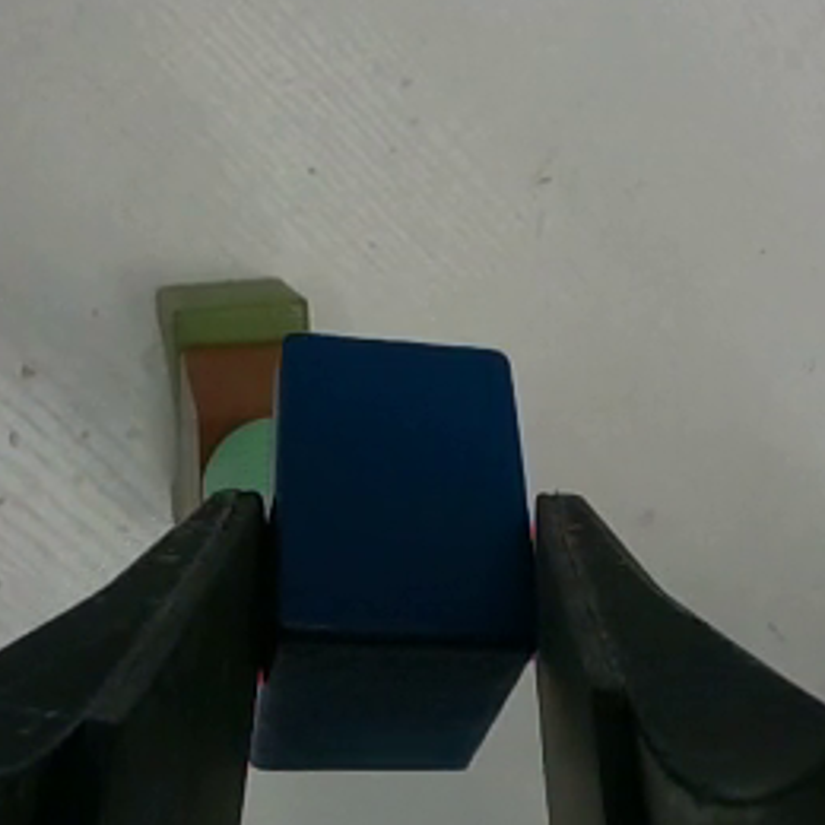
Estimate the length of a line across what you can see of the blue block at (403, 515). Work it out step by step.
True size ≈ 5.5 cm
Endpoints: (389, 770), (414, 343)
Size in the image = √((414 − 389)² + (770 − 343)²) = 428 px
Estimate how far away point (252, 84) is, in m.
0.287
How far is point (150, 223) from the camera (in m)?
0.286
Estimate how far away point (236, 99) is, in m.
0.286
